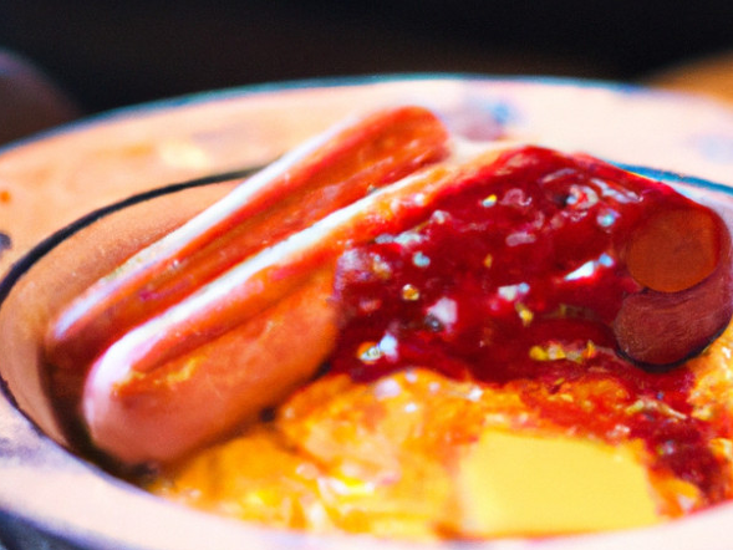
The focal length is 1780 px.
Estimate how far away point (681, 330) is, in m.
0.336
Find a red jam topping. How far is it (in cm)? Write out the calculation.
Pixel: (525, 300)
Opposite edges: (380, 237), (712, 431)
Apparent size = √((712 − 380)² + (431 − 237)²) = 385 px
Physical size ≈ 7.3 cm
Depth = focal length × physical size ÷ apparent size = 1780 × 7.3 ÷ 385 = 33.8 cm
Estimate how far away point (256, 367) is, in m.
0.322
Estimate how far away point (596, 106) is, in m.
0.419
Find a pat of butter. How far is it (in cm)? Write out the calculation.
Pixel: (550, 487)
Opposite edges: (458, 484), (650, 492)
Apparent size = √((650 − 458)² + (492 − 484)²) = 192 px
Physical size ≈ 3.2 cm
Depth = focal length × physical size ÷ apparent size = 1780 × 3.2 ÷ 192 = 29.7 cm
